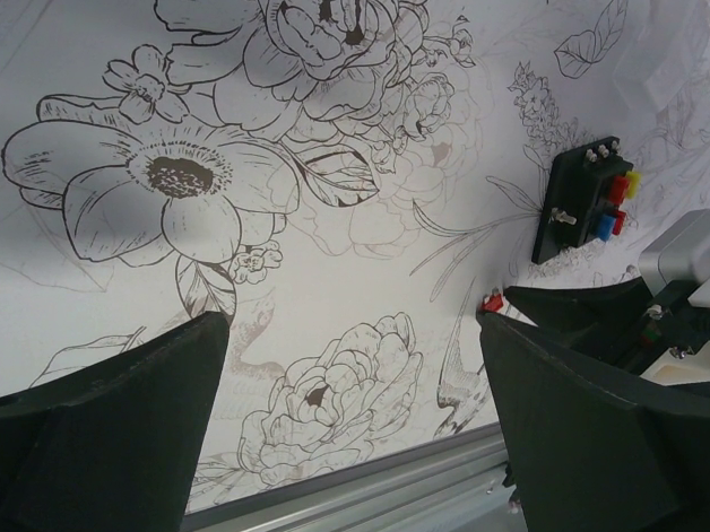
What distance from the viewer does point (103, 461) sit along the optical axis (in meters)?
0.081

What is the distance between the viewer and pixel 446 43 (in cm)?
19.9

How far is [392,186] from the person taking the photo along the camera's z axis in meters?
0.220

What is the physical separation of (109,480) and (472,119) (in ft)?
0.710

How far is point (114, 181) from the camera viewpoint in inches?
5.82

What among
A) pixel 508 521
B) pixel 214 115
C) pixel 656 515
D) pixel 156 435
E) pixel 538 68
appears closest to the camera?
pixel 656 515

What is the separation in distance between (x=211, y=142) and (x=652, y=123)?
35.0 centimetres

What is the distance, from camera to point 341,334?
0.817 feet

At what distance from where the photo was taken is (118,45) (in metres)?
0.132

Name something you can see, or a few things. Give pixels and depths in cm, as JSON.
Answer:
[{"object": "flower-printed worktop", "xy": [368, 254], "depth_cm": 23.2}]

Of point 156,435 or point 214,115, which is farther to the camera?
point 214,115

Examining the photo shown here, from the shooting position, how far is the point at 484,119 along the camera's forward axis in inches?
9.27

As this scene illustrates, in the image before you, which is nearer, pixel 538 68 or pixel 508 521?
pixel 538 68

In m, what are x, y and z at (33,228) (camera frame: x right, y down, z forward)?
(-0.103, -0.012, 0.141)

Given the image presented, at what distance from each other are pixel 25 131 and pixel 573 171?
30.2cm

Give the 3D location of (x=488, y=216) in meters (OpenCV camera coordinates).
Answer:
(0.084, -0.031, 0.277)

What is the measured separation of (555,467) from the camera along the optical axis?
0.307ft

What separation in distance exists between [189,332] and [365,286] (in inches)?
5.12
